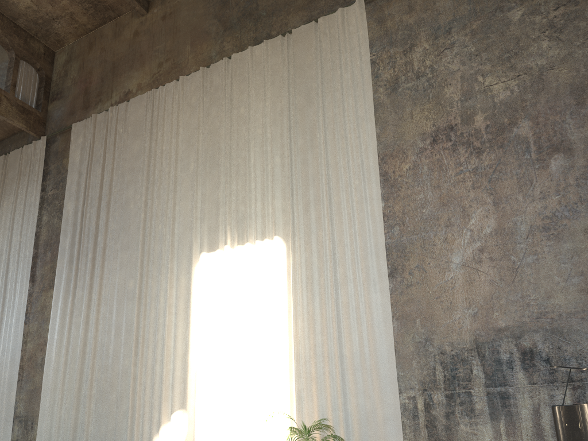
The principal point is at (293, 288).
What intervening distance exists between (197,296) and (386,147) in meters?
4.29

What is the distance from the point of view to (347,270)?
7.99 metres

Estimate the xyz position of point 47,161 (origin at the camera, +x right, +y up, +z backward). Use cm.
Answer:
(-634, 327, -1298)

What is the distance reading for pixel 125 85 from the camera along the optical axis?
12.2 meters

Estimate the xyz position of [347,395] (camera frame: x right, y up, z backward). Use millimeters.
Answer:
(795, -1603, -7549)

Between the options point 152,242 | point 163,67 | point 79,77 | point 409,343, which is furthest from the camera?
point 79,77

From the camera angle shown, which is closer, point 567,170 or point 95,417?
point 567,170

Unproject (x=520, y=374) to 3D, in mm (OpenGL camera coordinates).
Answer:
(2980, -1123, -6639)

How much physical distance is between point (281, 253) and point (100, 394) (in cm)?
463

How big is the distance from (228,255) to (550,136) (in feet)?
17.9

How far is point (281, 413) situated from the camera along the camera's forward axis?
281 inches

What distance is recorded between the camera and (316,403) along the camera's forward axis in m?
7.71

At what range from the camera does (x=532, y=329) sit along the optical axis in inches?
264

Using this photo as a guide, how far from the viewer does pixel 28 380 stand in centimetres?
1129

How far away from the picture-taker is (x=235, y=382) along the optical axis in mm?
8525

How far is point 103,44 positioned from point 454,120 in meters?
9.76

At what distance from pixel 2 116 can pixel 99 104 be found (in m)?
2.32

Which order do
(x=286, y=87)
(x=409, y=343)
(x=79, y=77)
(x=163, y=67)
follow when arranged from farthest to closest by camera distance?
1. (x=79, y=77)
2. (x=163, y=67)
3. (x=286, y=87)
4. (x=409, y=343)

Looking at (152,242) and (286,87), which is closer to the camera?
(286,87)

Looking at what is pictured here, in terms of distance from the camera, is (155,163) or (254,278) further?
(155,163)

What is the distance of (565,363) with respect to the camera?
642cm

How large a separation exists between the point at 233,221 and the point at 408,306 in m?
3.70

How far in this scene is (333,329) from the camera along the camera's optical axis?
786 cm
